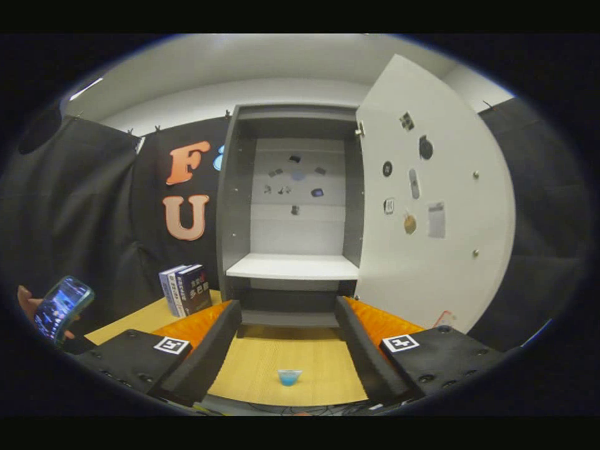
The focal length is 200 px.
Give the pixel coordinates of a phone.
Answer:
(60,307)

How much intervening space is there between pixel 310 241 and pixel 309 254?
0.199ft

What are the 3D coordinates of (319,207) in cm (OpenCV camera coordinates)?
(8.1, -8.4, 83.7)

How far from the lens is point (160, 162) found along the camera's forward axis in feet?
3.183

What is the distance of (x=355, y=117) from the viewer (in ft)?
1.968

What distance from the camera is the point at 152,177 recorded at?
0.978 meters

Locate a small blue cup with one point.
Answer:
[289,377]

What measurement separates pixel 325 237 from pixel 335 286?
252mm

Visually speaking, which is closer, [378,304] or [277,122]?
[378,304]

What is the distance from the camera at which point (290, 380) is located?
340mm

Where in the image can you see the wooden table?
[259,362]

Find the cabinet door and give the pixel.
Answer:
(434, 206)

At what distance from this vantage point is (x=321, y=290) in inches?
33.31

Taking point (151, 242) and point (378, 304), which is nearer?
point (378, 304)

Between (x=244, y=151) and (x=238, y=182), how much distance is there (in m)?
0.149

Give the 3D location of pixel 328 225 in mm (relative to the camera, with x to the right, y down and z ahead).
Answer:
(118, 1, 842)

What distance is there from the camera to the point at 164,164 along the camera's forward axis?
38.22 inches

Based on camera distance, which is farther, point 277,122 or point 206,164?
point 206,164

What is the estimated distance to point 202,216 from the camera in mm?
961

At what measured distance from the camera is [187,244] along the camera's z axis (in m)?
0.965

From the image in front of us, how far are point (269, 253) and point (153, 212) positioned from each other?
78.5 cm
